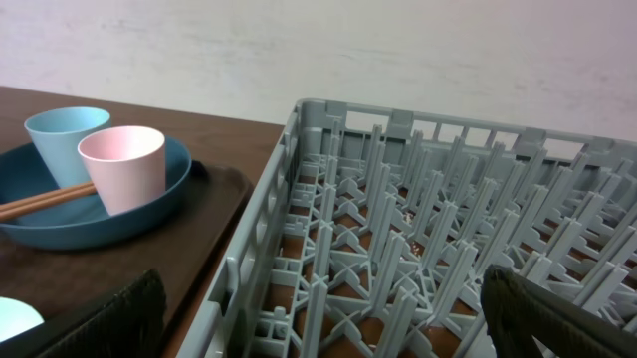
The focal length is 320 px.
Question: How far should you strafe to line up with the plate near (74, 225) in m?
Answer: left by 0.202 meters

